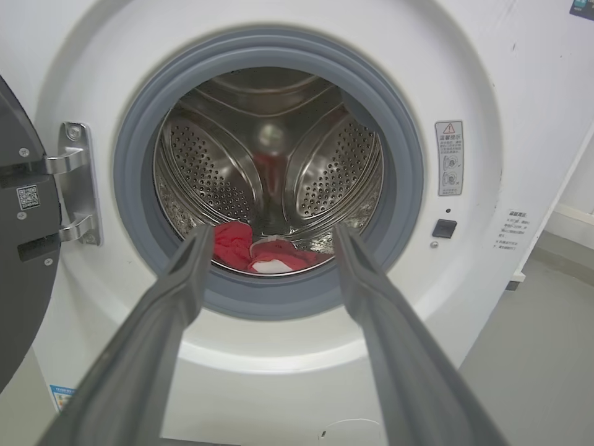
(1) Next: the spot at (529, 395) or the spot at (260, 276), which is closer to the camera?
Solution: the spot at (260, 276)
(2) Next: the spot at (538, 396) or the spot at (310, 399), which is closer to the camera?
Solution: the spot at (310, 399)
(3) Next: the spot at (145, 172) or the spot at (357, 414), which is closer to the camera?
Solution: the spot at (145, 172)
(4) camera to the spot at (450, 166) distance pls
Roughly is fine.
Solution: approx. 33 cm
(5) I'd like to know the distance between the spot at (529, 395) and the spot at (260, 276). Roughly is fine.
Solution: approx. 76 cm
